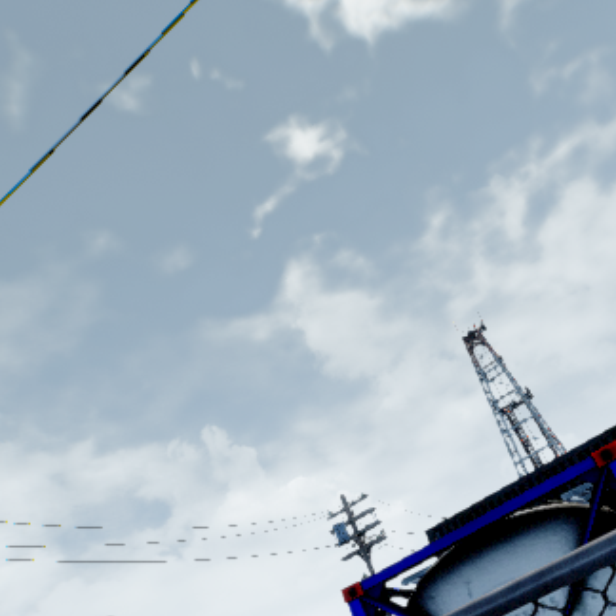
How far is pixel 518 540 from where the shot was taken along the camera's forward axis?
4955 mm

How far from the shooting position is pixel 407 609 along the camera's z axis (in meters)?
5.44

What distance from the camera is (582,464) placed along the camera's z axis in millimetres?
4682

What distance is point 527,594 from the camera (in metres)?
1.37

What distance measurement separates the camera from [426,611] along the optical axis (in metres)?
5.25

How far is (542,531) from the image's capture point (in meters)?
4.87

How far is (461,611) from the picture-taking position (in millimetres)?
1453

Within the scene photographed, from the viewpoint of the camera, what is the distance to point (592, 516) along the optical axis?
4.51m
